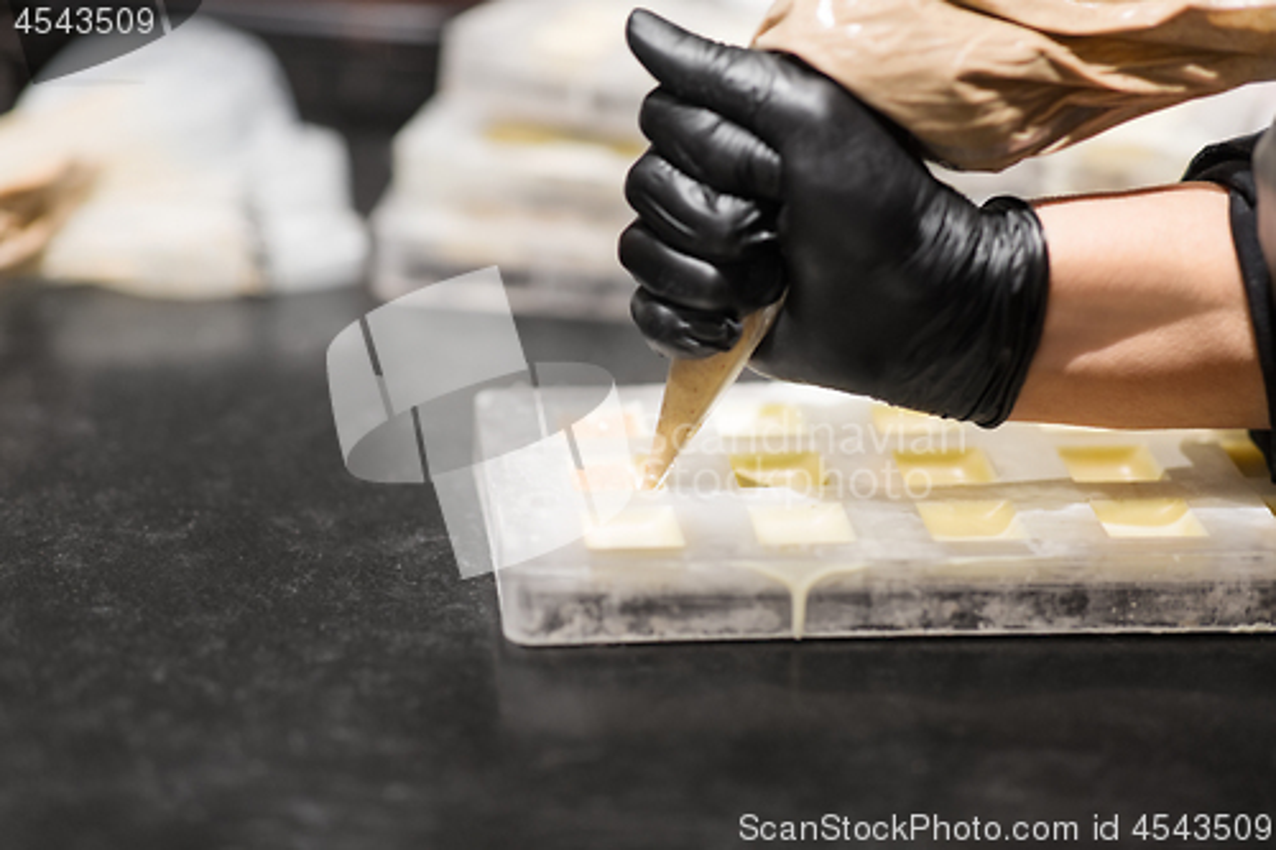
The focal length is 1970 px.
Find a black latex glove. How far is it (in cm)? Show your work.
Pixel: (820, 236)
Opposite edges: (641, 118), (1024, 373)
Size in the image = sqrt((1024 - 641)^2 + (373 - 118)^2) = 460 px
Physical size: about 12.5 cm
Distance from the camera = focal length * physical size / size in the image = 1970 * 12.5 / 460 = 53.5 cm
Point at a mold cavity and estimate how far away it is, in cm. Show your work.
Pixel: (1147, 516)
Opposite edges: (1090, 506), (1203, 527)
Size in the image = sqrt((1203 - 1090)^2 + (527 - 506)^2) = 115 px
Physical size: about 3.3 cm
Distance from the camera = focal length * physical size / size in the image = 1970 * 3.3 / 115 = 56.5 cm
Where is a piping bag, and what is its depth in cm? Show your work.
Pixel: (700, 394)
Opposite edges: (644, 488), (779, 299)
Size in the image = sqrt((779 - 644)^2 + (488 - 299)^2) = 232 px
Physical size: about 6.6 cm
Distance from the camera = focal length * physical size / size in the image = 1970 * 6.6 / 232 = 56.0 cm
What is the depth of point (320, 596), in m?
0.56
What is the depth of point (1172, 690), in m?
0.54
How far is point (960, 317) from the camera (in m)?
0.55
